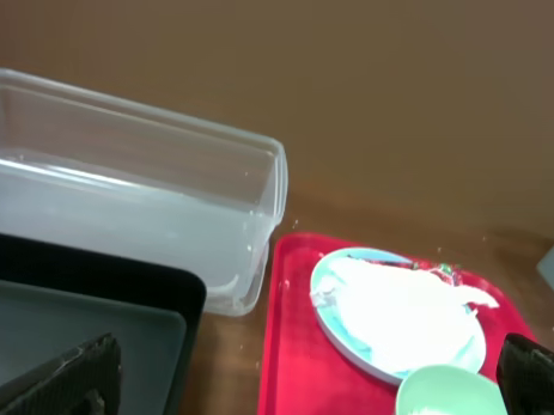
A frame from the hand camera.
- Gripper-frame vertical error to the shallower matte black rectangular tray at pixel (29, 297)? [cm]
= 11.6 down
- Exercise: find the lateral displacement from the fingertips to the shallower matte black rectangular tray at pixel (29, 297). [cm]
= 22.1 to the left
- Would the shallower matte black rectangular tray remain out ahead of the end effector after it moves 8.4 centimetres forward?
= Yes.
